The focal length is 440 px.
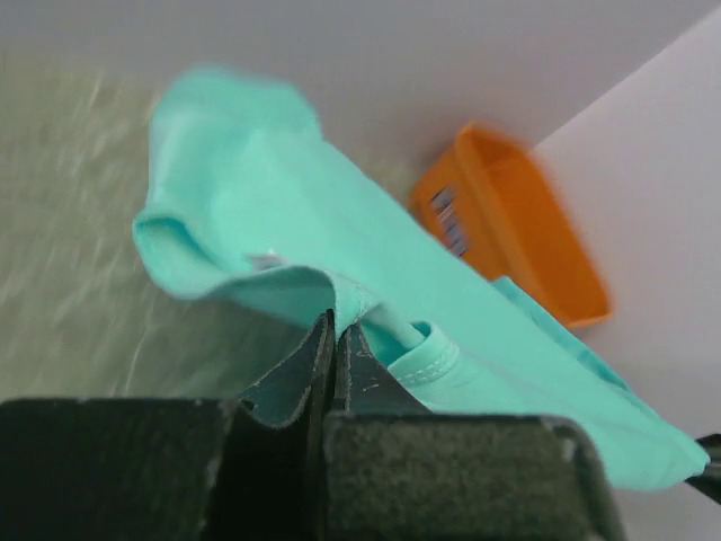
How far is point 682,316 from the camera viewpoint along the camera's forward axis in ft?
2.344

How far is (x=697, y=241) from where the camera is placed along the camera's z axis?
2.317 feet

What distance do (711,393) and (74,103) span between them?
997mm

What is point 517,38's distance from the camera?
67.7 cm

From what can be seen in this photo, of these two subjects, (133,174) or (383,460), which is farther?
(133,174)

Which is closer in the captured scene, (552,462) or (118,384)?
(552,462)

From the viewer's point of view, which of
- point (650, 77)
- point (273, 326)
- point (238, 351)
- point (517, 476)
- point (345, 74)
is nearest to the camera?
point (517, 476)

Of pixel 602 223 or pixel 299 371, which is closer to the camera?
pixel 299 371

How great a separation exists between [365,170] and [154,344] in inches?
20.67

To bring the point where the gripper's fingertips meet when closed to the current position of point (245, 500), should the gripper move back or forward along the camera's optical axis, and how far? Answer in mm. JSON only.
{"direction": "back", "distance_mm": 106}

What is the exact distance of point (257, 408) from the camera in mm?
74

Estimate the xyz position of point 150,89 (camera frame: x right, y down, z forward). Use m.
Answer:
(-0.286, -0.252, 0.598)

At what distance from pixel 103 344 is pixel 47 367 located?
1.96 inches

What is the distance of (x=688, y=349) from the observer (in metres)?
0.704

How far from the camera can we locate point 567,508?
0.029m

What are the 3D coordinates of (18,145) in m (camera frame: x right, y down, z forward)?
(-0.374, -0.140, 0.479)

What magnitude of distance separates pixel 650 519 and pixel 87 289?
2.965 feet

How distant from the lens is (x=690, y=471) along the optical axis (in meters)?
0.280

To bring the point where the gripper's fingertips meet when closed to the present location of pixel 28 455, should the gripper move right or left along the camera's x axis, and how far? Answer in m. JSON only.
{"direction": "left", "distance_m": 0.018}

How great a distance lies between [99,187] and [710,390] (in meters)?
0.913

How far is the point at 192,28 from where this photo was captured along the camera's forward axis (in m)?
0.540

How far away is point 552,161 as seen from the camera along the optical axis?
90.9cm

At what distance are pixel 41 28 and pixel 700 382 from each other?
1.027 meters

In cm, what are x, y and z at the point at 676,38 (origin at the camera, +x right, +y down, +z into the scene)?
(55.0, -40.6, 75.6)

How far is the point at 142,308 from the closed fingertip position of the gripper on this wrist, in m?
0.398

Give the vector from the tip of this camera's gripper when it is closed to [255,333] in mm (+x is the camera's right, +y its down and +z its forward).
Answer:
(-121, 55, 392)

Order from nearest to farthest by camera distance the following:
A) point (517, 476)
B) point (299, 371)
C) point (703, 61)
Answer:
point (517, 476) → point (299, 371) → point (703, 61)
